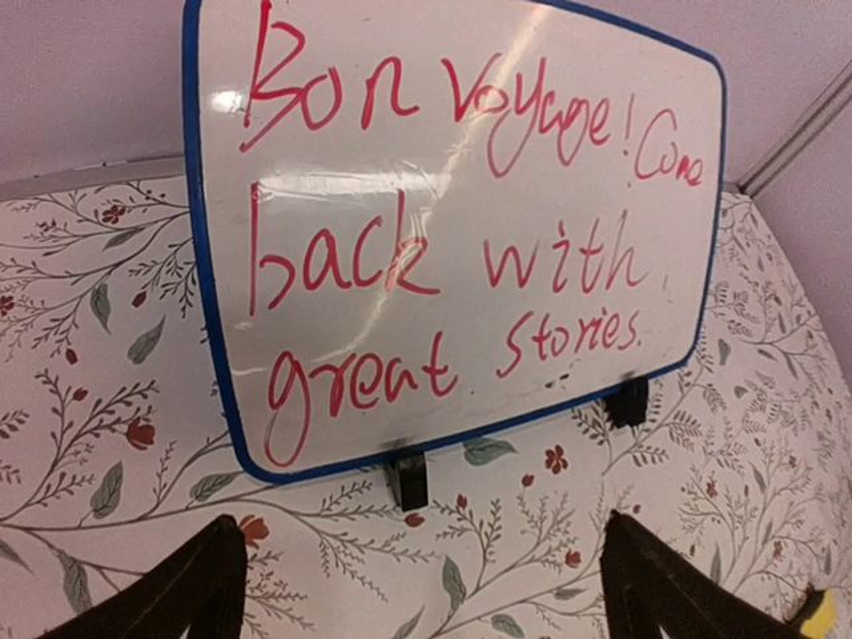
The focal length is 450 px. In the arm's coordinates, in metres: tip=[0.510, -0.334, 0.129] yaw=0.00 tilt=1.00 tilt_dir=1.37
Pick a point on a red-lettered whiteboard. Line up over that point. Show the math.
Red-lettered whiteboard: at (454, 199)
Going straight down, the gripper lands at: (348, 546)
Offset right in the image ≈ 0.018 m
Offset up in the image ≈ 0.126 m
Image right, in the arm's axes = (cos(yaw), sin(yaw)) = (cos(0.00), sin(0.00)) = (1.000, 0.000)
Image up, in the arm's axes = (-sin(yaw), cos(yaw)) = (0.000, 1.000)
Move = offset right × image right + offset up × image up = 0.018 × (1.000, 0.000) + 0.126 × (0.000, 1.000) = (0.018, 0.126) m
Target = tip + move = (0.510, -0.334) + (0.018, 0.126) = (0.528, -0.208) m
Length of the move = √(0.018² + 0.126²) = 0.127 m
Already lined up (within 0.02 m)? 0.127 ≥ 0.02, so no
